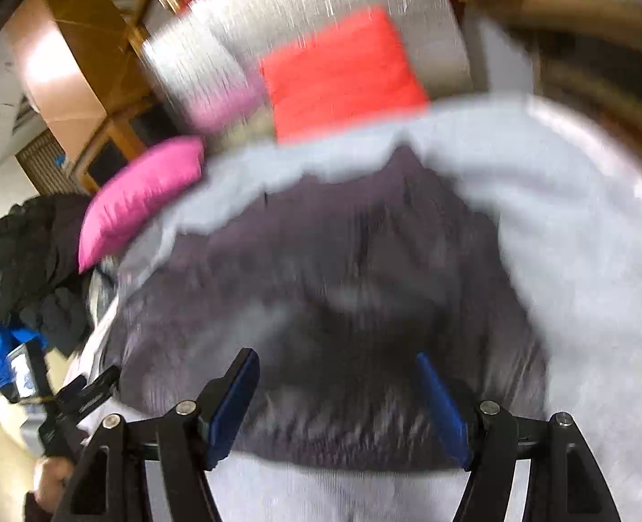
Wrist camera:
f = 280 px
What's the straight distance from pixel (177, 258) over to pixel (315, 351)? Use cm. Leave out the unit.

32

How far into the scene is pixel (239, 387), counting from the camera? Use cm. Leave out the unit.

9

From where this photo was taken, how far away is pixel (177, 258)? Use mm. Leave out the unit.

391

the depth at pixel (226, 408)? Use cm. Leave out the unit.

8

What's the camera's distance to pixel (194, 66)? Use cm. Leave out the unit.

71

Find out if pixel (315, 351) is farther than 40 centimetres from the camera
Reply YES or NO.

NO

